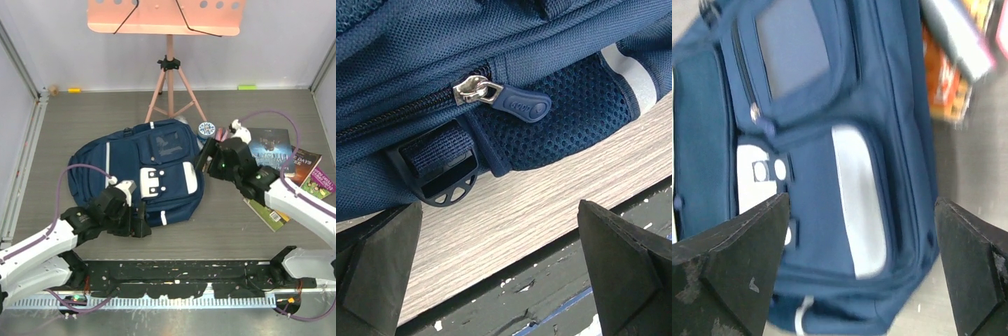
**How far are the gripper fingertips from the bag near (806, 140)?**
11.6 centimetres.

